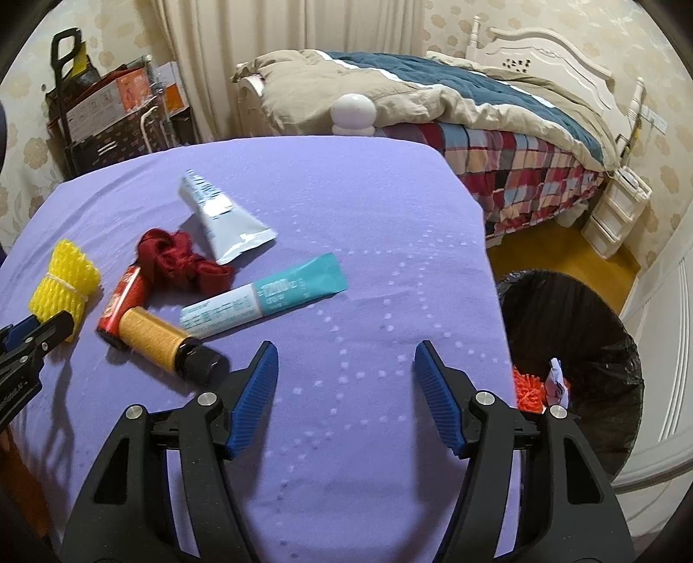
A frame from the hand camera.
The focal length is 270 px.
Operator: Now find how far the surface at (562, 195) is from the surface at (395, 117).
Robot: Roughly 0.95 m.
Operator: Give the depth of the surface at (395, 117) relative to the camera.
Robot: Roughly 0.35 m.
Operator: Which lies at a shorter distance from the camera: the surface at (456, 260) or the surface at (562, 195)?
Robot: The surface at (456, 260).
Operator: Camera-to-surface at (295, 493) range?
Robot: Roughly 0.08 m.
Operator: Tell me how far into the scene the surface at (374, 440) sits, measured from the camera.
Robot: Roughly 0.10 m.
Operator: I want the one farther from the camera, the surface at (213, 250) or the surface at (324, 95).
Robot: The surface at (324, 95).
